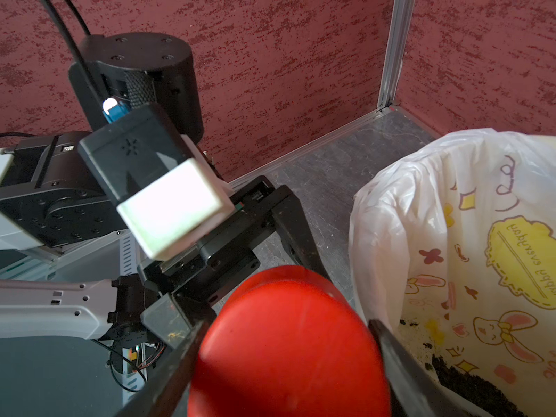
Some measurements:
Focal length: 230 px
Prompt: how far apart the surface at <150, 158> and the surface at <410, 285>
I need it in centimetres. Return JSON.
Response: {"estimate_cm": 30.2}

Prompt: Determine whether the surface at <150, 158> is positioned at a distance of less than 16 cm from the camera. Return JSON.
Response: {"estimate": true}

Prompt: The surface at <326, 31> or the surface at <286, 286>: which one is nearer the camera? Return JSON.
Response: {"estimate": "surface at <286, 286>"}

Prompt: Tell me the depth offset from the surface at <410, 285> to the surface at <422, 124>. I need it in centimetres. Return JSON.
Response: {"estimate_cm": 35.7}

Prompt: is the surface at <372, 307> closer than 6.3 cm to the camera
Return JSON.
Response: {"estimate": false}

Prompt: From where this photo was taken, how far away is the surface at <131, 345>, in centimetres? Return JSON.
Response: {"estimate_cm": 38.3}

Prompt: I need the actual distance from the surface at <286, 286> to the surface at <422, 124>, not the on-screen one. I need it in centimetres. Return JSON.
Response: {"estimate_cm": 72.9}

